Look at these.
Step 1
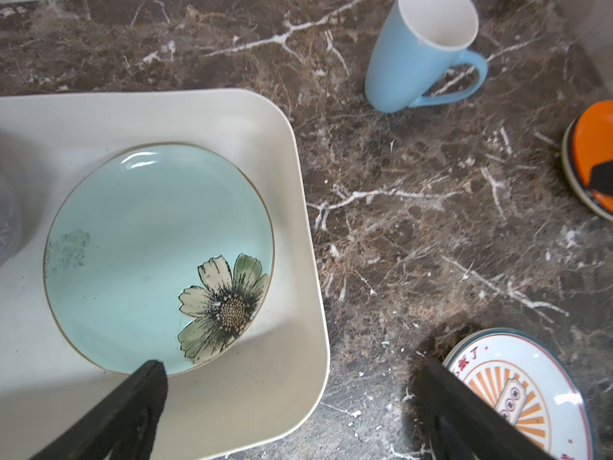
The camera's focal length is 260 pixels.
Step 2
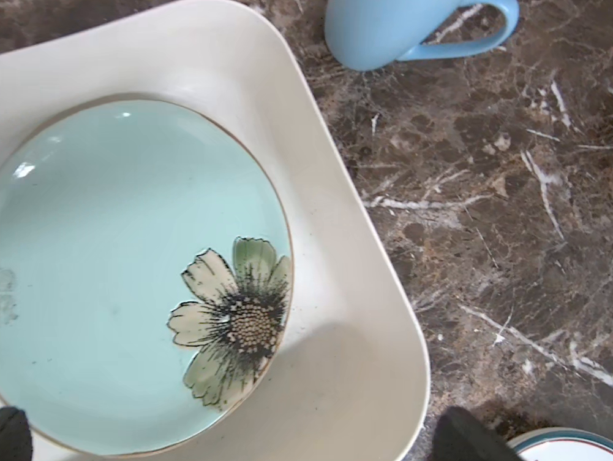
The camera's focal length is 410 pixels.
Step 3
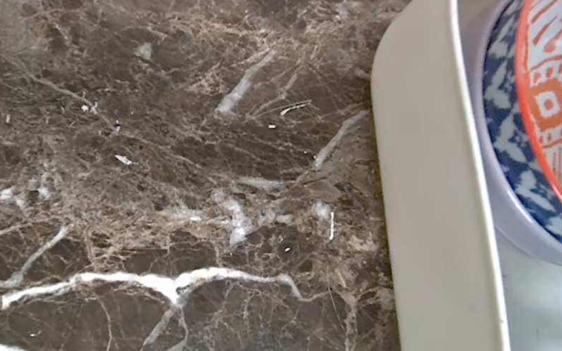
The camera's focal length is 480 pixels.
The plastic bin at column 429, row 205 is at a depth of 7.8 inches.
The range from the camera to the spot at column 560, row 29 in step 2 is 16.1 inches.
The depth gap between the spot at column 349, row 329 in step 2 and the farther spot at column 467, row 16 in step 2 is 3.3 inches.
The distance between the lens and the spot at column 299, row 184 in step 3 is 9.2 inches.
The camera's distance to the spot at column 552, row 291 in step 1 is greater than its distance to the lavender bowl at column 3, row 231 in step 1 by 6.0 inches.
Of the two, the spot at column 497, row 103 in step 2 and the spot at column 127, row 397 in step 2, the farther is the spot at column 497, row 103 in step 2.
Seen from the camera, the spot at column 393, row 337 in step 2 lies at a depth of 9.9 inches.
